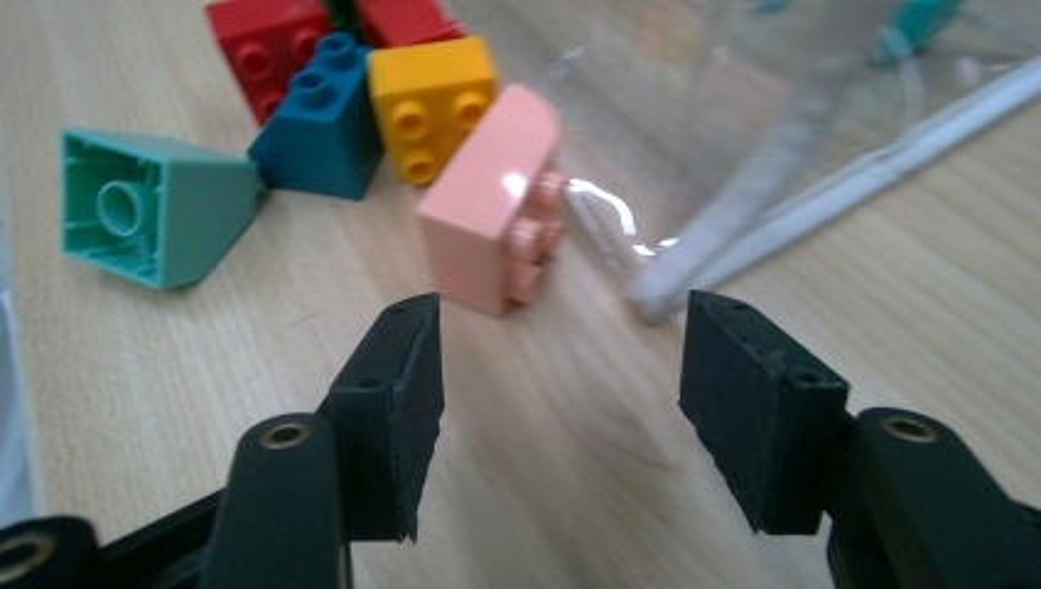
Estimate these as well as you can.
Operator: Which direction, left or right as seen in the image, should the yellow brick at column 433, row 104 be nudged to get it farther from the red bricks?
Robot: right
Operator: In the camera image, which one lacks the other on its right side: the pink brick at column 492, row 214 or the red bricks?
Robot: the pink brick
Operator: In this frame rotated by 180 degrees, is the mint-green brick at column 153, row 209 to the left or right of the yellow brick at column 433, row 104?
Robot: right
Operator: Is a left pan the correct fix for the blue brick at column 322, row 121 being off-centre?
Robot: yes
